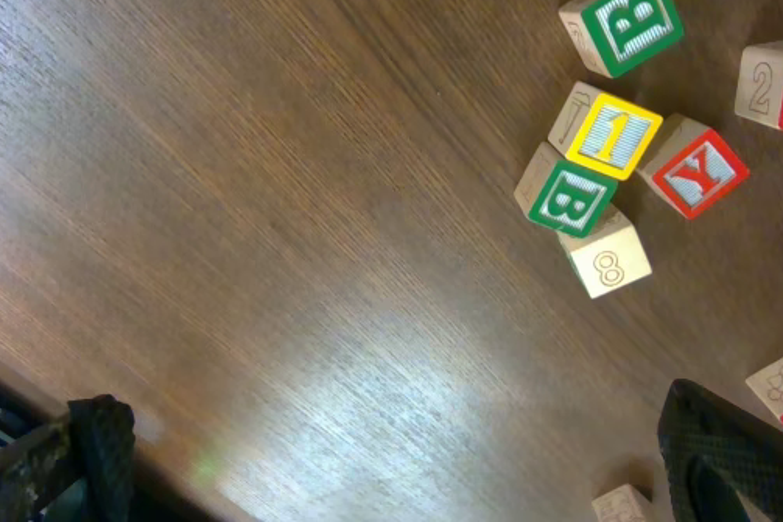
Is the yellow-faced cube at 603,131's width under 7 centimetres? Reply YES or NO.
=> YES.
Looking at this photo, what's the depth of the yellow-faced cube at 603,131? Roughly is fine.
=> 21 centimetres.
